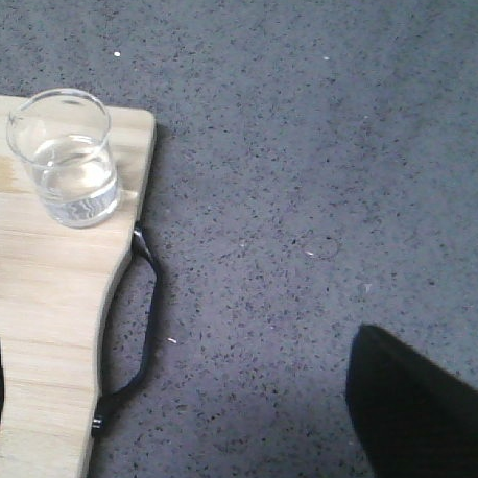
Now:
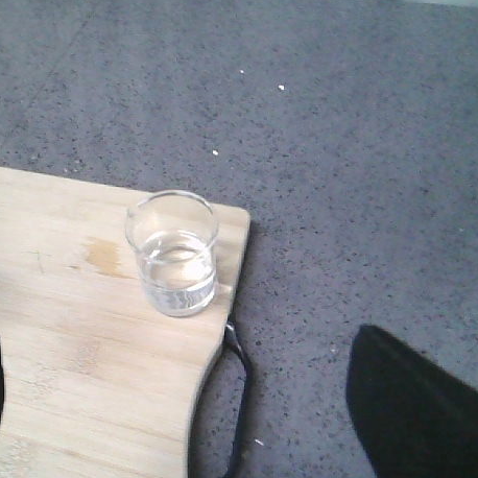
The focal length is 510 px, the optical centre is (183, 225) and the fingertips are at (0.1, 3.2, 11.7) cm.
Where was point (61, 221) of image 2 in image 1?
out of view
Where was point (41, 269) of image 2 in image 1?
out of view
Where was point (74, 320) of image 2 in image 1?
out of view
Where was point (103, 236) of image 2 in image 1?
out of view
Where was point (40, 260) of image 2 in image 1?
out of view
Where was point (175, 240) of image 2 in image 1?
[71, 147]
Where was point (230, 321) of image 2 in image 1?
[137, 227]
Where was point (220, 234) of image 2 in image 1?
[121, 138]
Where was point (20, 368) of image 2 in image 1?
out of view
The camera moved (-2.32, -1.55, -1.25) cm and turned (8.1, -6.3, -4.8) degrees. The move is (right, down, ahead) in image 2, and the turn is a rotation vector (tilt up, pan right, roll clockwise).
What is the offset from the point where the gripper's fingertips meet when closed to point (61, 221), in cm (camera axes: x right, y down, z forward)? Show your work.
Match in image 1: out of view, so can't triangulate
Estimated depth ≈ 34.8 cm
Right of the camera = (x − centre x) × depth / focal length = (61 − 183) × 34.8 / 510 = -8.3 cm
Down from the camera = (y − centre y) × depth / focal length = (221 − 225) × 34.8 / 510 = -0.3 cm
Offset = (right, down, depth) − fingertips = (-8.3, -0.3, 34.8) − (0.1, 3.2, 11.7) = (-8.4, -3.5, 23.1) cm
Is that point where the fingertips would close? no
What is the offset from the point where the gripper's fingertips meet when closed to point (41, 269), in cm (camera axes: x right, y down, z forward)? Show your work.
Match in image 1: out of view, so can't triangulate
Estimated depth ≈ 32.4 cm
Right of the camera = (x − centre x) × depth / focal length = (41 − 183) × 32.4 / 510 = -9.0 cm
Down from the camera = (y − centre y) × depth / focal length = (269 − 225) × 32.4 / 510 = 2.8 cm
Offset = (right, down, depth) − fingertips = (-9.0, 2.8, 32.4) − (0.1, 3.2, 11.7) = (-9.1, -0.4, 20.7) cm
Is that point where the fingertips would close? no
